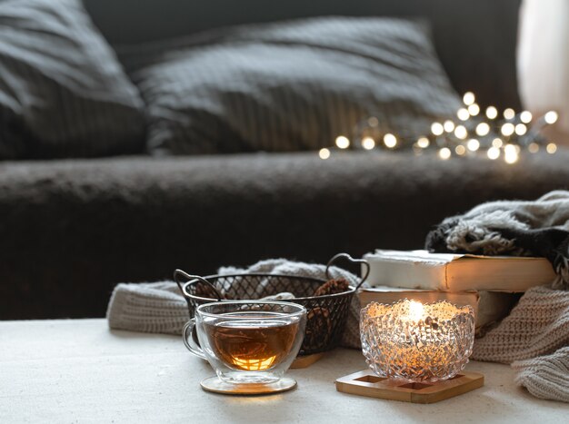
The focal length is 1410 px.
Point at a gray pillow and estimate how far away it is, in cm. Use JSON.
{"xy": [291, 85], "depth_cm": 273.5}
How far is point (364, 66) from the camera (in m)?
2.855
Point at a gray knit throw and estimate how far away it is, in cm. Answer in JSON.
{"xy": [175, 311], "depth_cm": 153.8}
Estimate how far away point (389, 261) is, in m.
1.478
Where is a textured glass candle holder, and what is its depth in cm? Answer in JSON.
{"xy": [417, 340], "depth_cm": 128.9}
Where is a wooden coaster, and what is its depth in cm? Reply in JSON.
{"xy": [407, 389], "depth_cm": 126.3}
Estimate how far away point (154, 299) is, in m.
1.565
